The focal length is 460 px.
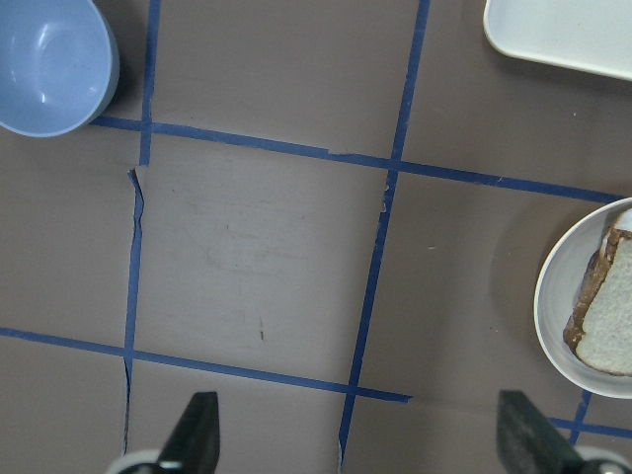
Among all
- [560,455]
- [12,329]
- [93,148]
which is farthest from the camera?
[12,329]

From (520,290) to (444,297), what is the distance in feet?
0.248

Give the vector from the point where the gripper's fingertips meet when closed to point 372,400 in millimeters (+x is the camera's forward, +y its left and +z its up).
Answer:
(330, -45, -115)

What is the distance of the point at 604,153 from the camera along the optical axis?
1.409 feet

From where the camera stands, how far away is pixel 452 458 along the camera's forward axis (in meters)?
0.500

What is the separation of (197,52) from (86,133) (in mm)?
135

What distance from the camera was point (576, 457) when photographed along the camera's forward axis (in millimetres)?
112

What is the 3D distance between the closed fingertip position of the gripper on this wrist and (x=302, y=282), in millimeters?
309

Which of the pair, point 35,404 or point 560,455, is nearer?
point 560,455

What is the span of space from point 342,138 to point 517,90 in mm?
167

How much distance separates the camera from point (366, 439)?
0.500 meters

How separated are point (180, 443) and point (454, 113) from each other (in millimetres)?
391

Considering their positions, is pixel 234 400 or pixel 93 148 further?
pixel 234 400

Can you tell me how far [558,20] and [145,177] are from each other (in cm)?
41.0

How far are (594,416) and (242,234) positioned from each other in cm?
41.7

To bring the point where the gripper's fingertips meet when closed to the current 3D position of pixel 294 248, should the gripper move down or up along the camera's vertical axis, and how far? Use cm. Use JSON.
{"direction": "up", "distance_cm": 4.8}

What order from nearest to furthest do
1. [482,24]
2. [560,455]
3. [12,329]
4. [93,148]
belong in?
[560,455], [482,24], [93,148], [12,329]

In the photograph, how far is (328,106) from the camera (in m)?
0.432

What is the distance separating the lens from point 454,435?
494mm

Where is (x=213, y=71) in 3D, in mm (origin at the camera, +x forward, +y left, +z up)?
(431, 99, 158)

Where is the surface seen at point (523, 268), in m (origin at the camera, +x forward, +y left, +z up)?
(0.455, -0.204, -0.029)

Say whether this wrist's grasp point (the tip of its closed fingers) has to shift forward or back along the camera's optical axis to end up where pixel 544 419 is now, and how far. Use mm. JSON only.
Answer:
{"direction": "back", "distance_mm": 34}

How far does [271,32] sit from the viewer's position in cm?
42.2

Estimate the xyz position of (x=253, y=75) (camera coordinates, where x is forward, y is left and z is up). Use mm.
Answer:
(430, 61, 153)

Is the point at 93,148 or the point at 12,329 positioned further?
the point at 12,329

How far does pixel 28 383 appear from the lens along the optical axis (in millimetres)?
505

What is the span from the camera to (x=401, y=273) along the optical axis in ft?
1.512
